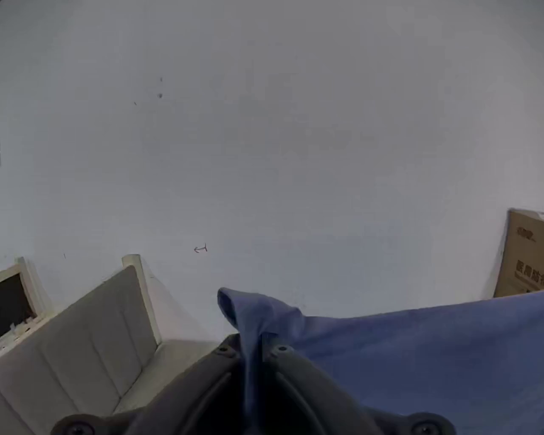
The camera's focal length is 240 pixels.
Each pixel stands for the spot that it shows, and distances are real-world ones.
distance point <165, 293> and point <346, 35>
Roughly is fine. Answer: 1.11 meters
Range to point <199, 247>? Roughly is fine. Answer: 0.79 meters
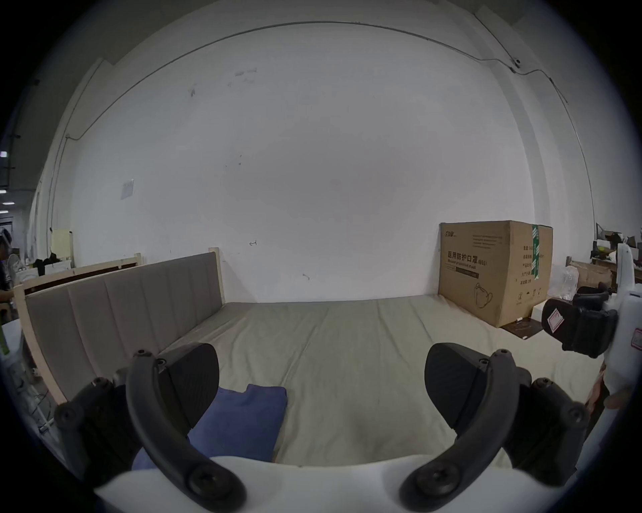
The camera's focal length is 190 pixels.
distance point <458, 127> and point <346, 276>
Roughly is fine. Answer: 1.49 meters
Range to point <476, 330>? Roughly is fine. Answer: 0.61 meters
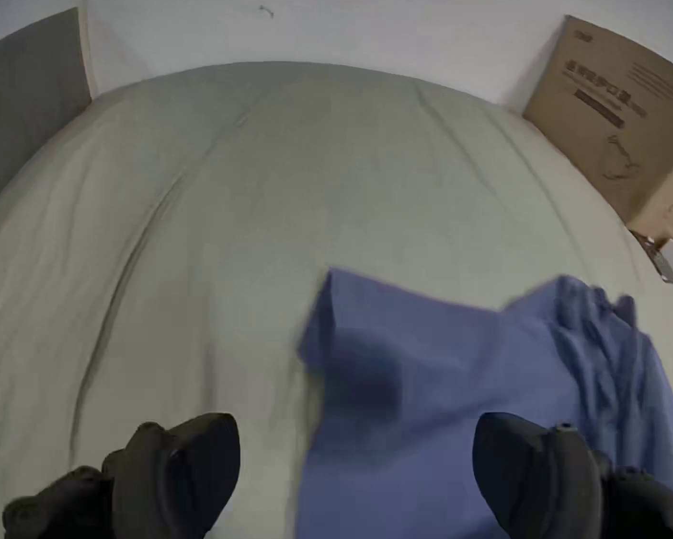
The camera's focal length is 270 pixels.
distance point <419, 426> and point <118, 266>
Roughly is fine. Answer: 0.24 meters
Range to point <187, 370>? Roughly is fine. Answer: 0.14 meters
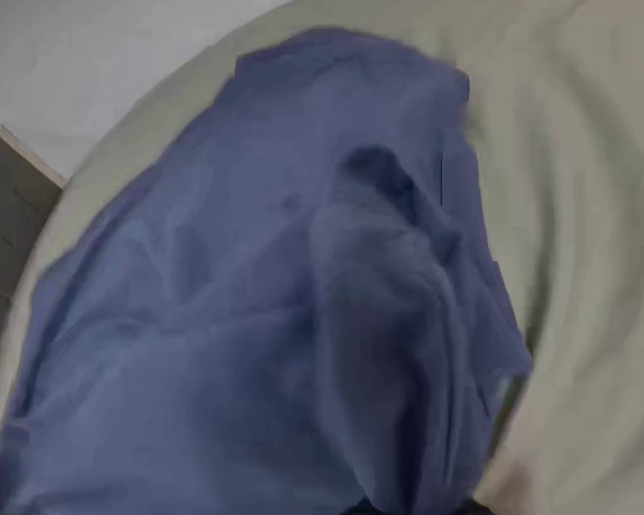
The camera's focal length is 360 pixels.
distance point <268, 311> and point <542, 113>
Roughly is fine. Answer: 0.18 meters
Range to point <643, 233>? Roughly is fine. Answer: 0.10 meters
